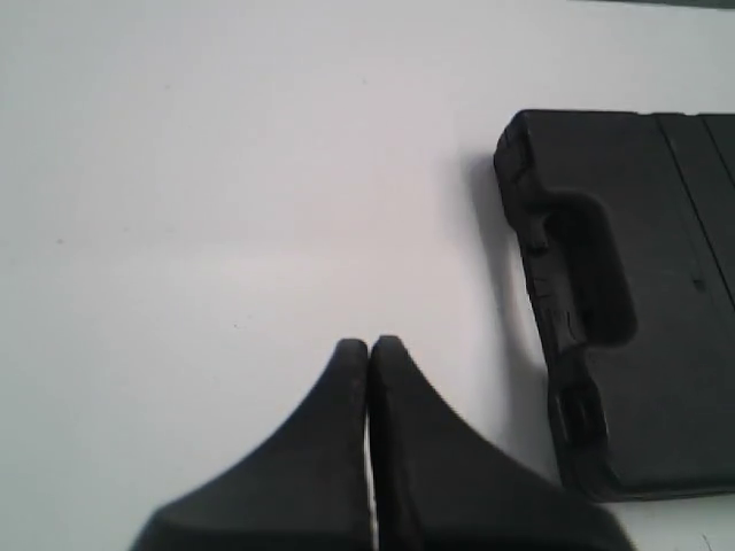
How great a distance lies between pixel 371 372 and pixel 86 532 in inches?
11.81

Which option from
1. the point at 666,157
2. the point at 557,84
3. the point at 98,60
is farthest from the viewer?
the point at 557,84

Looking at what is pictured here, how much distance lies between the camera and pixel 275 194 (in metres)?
0.436

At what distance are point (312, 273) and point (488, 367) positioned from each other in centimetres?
13.9

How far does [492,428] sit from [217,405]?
177mm

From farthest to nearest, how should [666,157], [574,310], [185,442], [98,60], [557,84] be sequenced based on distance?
[557,84] > [98,60] > [666,157] > [574,310] > [185,442]

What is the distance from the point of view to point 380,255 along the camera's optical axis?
1.379ft

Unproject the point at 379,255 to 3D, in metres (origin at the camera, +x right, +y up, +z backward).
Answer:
(0.010, -0.004, -0.420)

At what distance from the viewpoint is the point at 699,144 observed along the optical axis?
432 mm

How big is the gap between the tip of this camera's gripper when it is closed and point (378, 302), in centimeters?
28.2

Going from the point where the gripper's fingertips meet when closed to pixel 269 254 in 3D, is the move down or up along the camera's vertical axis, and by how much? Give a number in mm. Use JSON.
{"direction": "up", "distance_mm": 29}

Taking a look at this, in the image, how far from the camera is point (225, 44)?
20.06 inches

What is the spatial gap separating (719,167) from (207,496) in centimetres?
46.4

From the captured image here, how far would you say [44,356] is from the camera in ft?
1.182

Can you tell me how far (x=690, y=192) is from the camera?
40.2cm

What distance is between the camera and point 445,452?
0.073 meters

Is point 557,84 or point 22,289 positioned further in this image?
point 557,84

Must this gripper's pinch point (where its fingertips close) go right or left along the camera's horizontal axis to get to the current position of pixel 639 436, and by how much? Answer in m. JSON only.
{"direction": "right", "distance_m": 0.147}

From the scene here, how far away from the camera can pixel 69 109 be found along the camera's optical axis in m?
0.455

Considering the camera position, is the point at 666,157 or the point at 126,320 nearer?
the point at 126,320

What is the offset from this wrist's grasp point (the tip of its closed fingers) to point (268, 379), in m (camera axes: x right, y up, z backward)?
(-0.065, -0.052, -0.248)

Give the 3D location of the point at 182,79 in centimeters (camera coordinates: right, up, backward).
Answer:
(-15.6, 14.5, -48.3)

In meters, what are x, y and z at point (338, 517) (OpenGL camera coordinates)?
(-0.003, -0.026, -0.055)

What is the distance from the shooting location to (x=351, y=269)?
0.412 metres

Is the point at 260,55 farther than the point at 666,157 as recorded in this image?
Yes

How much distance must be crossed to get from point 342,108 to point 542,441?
304 millimetres

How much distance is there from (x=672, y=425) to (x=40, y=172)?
45.2 cm
